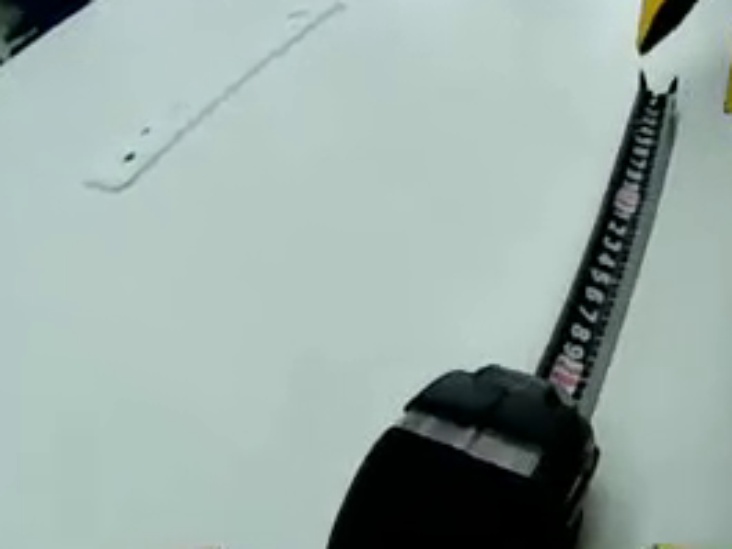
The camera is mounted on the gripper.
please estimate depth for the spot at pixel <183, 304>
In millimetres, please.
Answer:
Approximately 289 millimetres.
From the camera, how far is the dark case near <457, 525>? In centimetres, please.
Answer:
Roughly 10.9 centimetres from the viewpoint.
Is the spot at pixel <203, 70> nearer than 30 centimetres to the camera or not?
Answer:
No.
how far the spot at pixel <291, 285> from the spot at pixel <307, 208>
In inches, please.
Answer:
Best guess: 2.2 inches.
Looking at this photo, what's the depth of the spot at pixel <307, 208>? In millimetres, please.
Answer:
Approximately 319 millimetres.
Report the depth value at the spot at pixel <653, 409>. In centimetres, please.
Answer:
The spot at pixel <653, 409> sits about 19.3 centimetres away.
